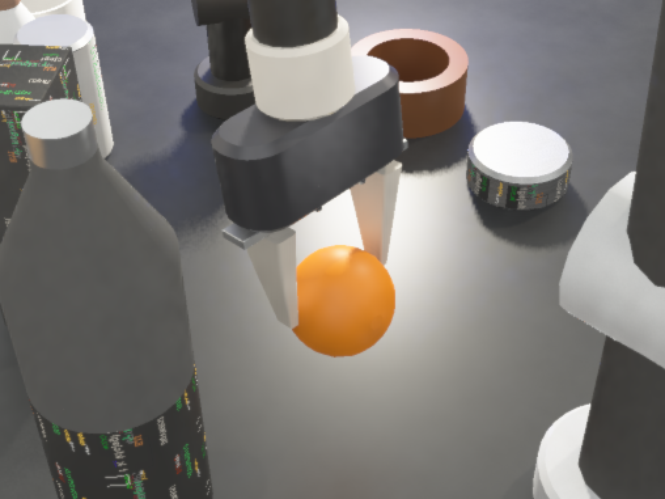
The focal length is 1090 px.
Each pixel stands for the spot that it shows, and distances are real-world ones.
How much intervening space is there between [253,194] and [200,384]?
233 mm

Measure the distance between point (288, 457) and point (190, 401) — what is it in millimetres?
167

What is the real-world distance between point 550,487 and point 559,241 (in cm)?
26.9

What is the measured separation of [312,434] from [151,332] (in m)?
0.249

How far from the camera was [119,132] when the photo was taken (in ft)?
3.252

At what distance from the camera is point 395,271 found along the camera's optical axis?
2.773ft

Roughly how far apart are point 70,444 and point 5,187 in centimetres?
23.8

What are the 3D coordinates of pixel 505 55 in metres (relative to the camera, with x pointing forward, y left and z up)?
(1.081, -0.170, 0.191)

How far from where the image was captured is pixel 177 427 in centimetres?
55.4

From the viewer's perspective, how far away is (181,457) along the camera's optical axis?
0.570 metres

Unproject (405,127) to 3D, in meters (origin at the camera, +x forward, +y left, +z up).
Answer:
(0.971, -0.064, 0.108)

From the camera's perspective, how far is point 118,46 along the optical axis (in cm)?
110.7

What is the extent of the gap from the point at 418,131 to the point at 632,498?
1.432 feet

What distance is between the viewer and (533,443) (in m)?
0.718

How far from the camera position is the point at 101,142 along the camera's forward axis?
37.10 inches

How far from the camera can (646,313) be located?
53.2cm

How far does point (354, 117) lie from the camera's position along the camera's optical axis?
587mm

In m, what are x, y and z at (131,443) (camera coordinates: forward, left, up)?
(0.538, 0.100, -0.097)
